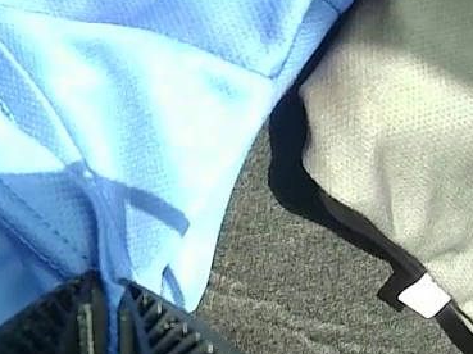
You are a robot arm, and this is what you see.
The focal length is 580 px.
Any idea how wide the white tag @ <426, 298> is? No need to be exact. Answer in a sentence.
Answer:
I'd say 12 mm.
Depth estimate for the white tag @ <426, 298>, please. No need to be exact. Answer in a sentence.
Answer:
It's about 203 mm away.
